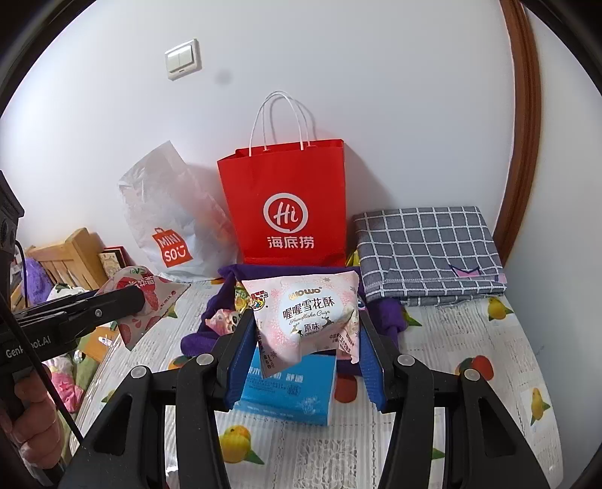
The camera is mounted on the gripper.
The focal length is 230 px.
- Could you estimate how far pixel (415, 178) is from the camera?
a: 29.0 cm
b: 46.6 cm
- b: 46.6 cm
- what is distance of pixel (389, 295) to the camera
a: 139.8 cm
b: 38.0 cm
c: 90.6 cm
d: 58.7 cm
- b: 38.0 cm
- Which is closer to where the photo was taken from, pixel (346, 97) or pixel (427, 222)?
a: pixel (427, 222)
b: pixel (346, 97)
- b: pixel (346, 97)
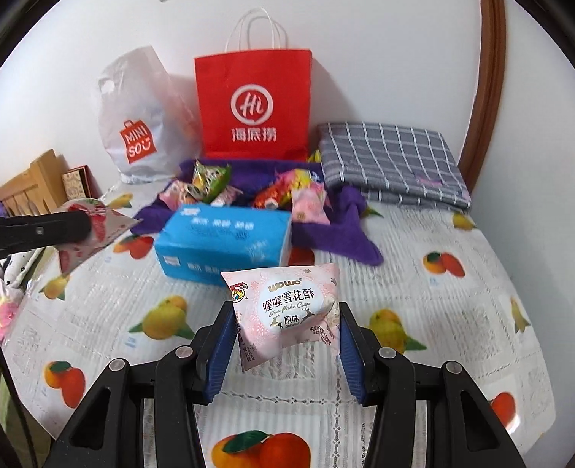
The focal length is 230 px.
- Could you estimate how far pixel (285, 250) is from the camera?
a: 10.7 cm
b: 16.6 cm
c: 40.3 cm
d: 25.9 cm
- d: 25.9 cm
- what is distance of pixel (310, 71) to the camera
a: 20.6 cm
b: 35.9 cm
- b: 35.9 cm
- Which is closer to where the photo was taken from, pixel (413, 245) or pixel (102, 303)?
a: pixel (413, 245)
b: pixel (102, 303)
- b: pixel (102, 303)
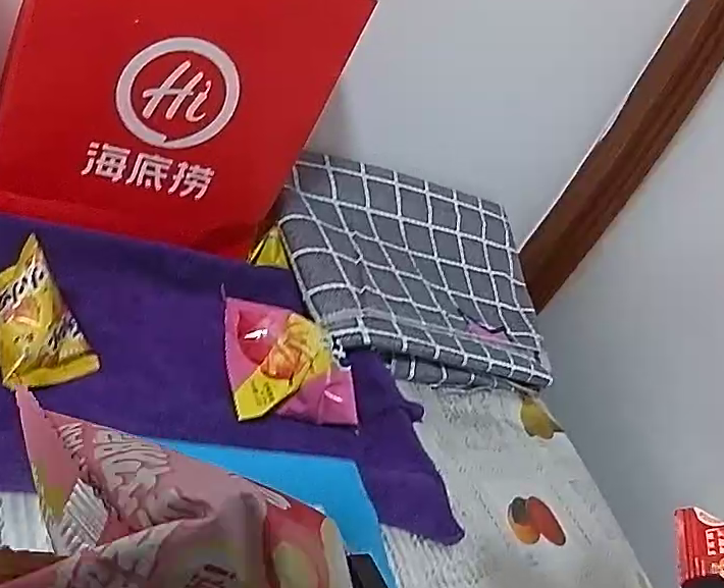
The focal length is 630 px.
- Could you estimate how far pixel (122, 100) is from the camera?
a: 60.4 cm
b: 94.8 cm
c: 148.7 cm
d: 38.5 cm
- d: 38.5 cm
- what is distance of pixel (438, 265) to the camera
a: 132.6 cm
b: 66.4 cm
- b: 66.4 cm
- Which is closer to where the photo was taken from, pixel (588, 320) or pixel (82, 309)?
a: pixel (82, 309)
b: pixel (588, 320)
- a: pixel (82, 309)
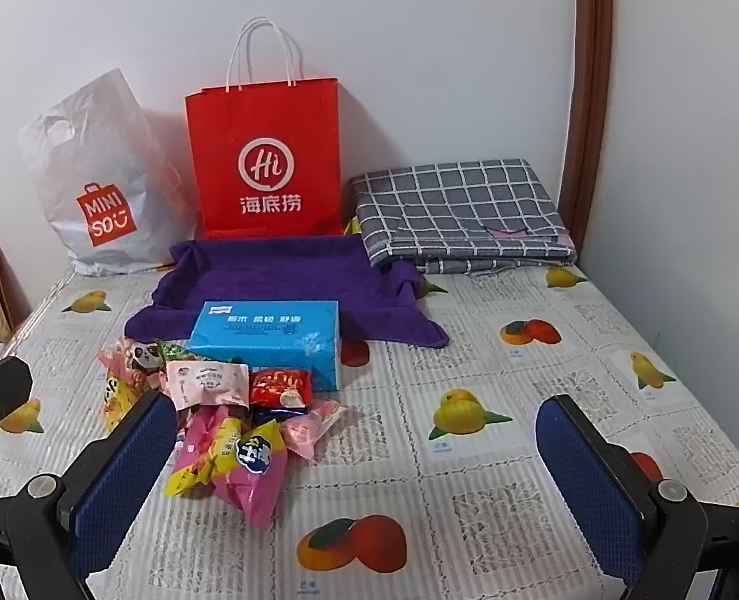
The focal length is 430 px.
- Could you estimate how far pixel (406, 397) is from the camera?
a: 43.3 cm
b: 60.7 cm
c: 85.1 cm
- a: 43.3 cm
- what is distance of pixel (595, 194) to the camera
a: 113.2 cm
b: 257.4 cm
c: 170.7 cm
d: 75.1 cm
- d: 75.1 cm
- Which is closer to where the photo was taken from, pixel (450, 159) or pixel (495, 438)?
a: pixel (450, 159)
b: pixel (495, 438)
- b: pixel (495, 438)
